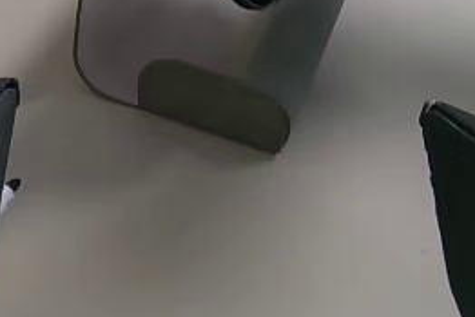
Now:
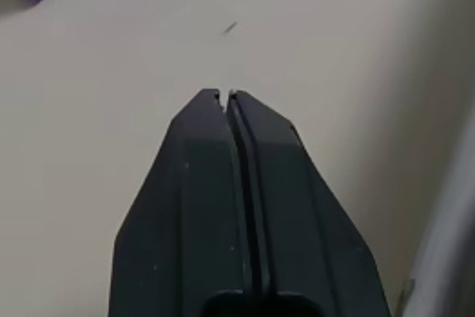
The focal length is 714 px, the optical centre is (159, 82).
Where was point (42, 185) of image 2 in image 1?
out of view
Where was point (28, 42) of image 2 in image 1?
out of view
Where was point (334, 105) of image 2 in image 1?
out of view
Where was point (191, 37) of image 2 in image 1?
out of view
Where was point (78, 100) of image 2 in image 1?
out of view
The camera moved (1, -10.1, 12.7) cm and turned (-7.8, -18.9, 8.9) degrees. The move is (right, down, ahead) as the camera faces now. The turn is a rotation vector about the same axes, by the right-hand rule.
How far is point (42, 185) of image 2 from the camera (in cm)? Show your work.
Same point in image 1: out of view, so can't triangulate
Depth ≈ 20.7 cm
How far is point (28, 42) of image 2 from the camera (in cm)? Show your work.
Same point in image 1: out of view, so can't triangulate
Depth ≈ 25.0 cm
